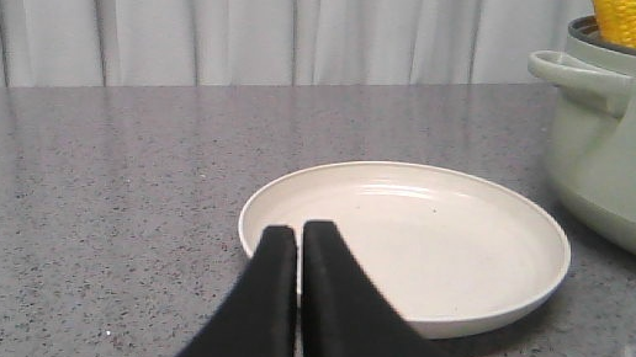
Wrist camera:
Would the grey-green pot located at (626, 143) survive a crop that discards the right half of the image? No
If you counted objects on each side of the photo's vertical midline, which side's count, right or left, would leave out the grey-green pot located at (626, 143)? Left
